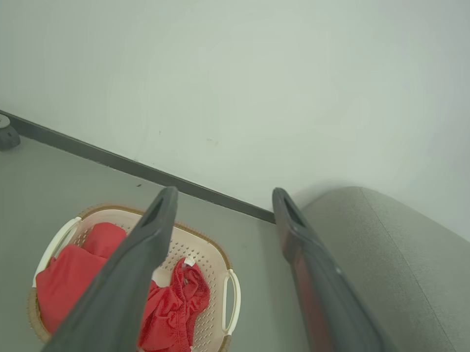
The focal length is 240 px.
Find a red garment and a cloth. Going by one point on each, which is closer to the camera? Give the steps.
Red garment: pixel (176, 301), depth: about 44.1 cm
Cloth: pixel (66, 277), depth: about 29.4 cm
Compare the depths: 29.4 < 44.1
Answer: cloth
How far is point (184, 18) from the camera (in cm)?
43.3
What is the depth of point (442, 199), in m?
0.79
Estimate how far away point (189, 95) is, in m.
0.53
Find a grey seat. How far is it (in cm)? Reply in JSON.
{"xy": [425, 279], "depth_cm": 47.0}
